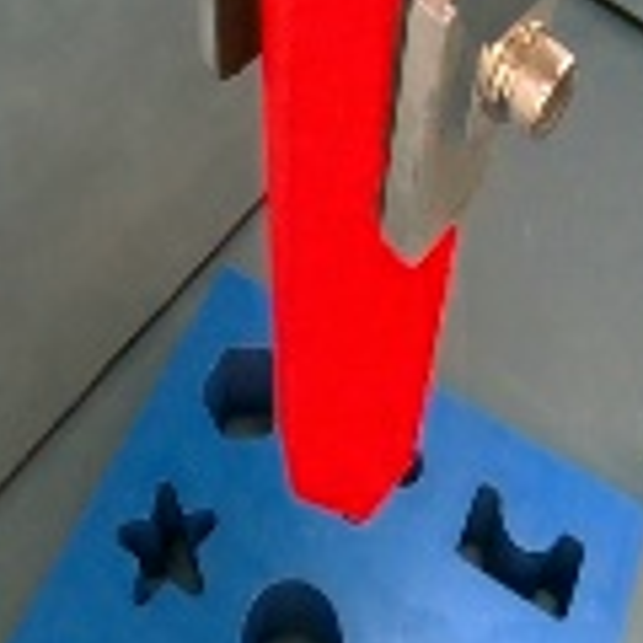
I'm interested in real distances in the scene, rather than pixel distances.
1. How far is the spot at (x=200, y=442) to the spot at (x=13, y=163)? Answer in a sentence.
The spot at (x=13, y=163) lies at a distance from the spot at (x=200, y=442) of about 15.2 cm.
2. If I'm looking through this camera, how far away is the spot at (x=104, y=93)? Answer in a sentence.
The estimated depth of the spot at (x=104, y=93) from the camera is 46.2 cm.
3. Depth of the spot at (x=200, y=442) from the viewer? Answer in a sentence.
From where the picture was taken, the spot at (x=200, y=442) is about 40.3 cm away.
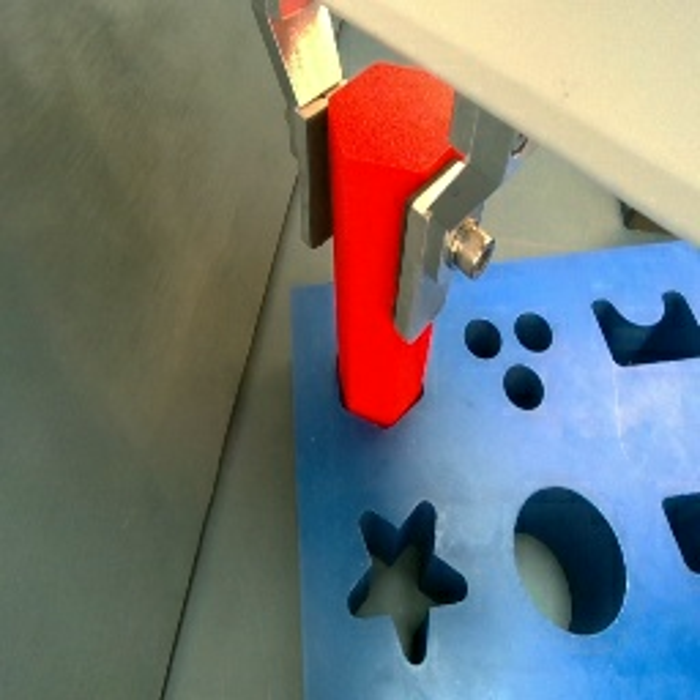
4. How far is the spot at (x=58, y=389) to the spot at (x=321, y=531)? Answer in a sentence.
The spot at (x=321, y=531) lies at a distance from the spot at (x=58, y=389) of about 12.3 cm.
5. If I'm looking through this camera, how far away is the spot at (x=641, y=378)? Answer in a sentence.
The estimated depth of the spot at (x=641, y=378) from the camera is 20.7 cm.
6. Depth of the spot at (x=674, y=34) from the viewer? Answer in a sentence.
From where the picture was taken, the spot at (x=674, y=34) is about 5.8 cm away.
